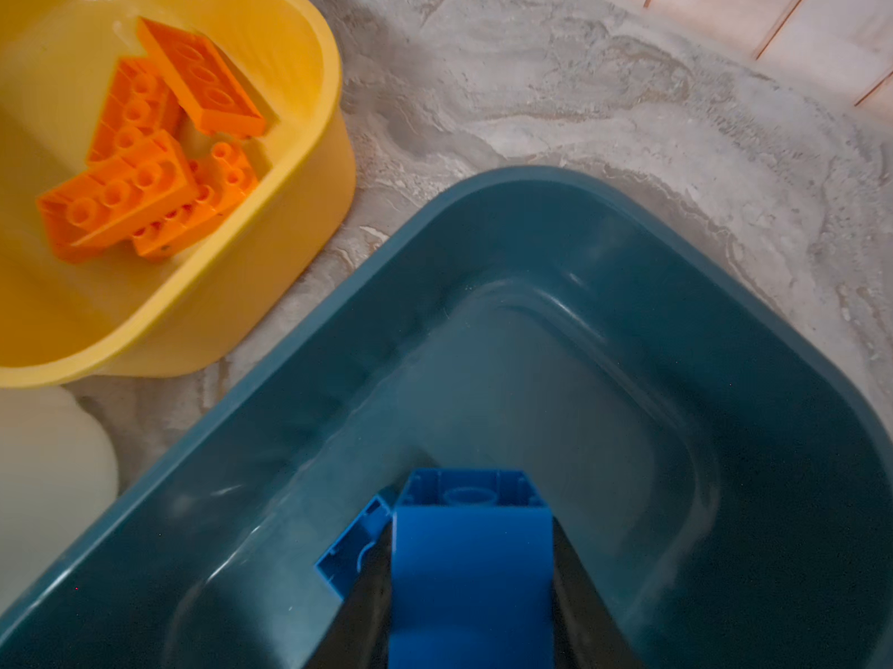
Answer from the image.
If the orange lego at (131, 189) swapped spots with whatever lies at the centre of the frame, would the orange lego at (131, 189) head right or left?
right

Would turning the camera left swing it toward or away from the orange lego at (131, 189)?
toward

